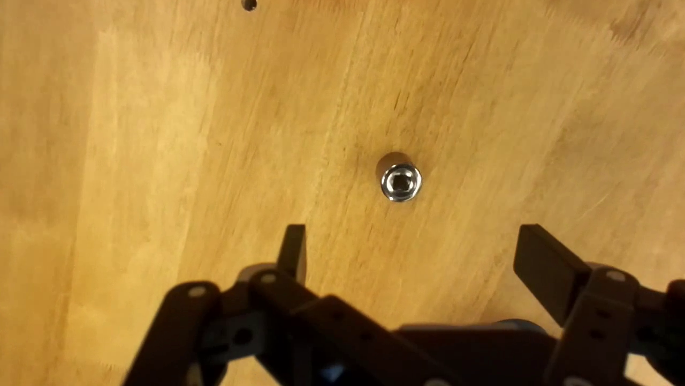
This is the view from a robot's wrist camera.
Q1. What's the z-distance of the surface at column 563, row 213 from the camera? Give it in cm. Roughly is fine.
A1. Around 28 cm.

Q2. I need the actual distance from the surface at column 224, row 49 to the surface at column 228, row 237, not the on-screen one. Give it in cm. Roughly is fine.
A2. About 13 cm.

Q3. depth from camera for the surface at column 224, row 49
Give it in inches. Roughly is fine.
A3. I'd estimate 10 in.

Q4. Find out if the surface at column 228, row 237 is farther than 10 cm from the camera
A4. yes

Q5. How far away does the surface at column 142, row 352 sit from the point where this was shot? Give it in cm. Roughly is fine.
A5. Maybe 8 cm.

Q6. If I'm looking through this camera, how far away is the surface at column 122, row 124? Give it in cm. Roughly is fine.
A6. Its depth is about 26 cm.

